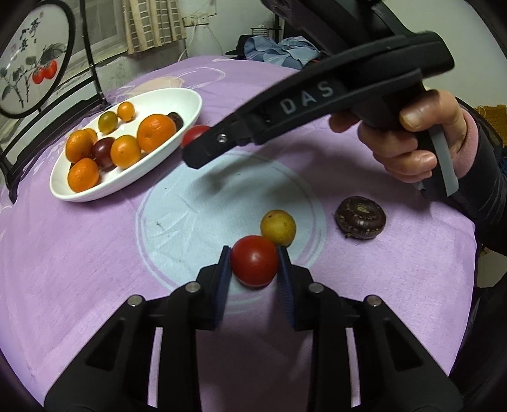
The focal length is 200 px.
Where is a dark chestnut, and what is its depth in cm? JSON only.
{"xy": [360, 216], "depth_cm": 13.2}
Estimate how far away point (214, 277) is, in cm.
8.8
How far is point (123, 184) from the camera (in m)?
0.16
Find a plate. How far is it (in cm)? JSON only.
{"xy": [187, 105], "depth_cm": 26.2}
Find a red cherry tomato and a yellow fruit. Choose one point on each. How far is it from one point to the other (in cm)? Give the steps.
Red cherry tomato: pixel (254, 260), depth ≈ 10.9 cm
Yellow fruit: pixel (278, 228), depth ≈ 12.6 cm
Gap in the image plane ≈ 2.3 cm
Depth gap = 12.6 − 10.9 = 1.7 cm
Total distance = √(gap in the image plane² + depth gap²) = √(2.3² + 1.7²) = 2.9 cm
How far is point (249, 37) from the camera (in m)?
0.91
